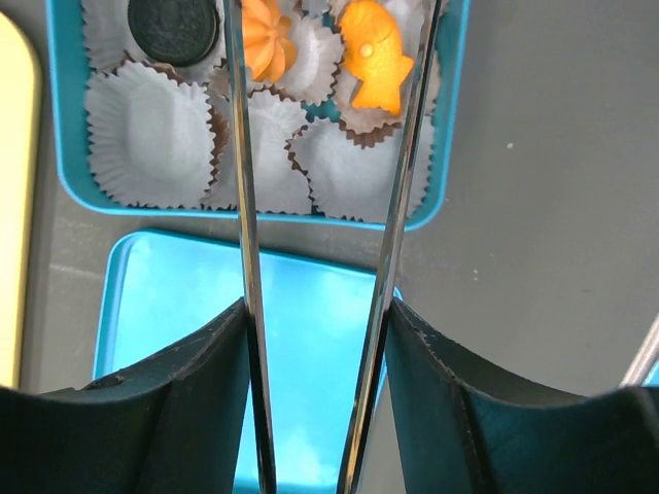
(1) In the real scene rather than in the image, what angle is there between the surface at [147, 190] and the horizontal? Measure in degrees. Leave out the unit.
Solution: 59
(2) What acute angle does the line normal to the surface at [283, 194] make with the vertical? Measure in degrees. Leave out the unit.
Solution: 13
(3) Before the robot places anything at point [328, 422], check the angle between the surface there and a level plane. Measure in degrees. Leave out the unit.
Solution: 0
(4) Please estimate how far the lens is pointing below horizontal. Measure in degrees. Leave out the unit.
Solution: 77
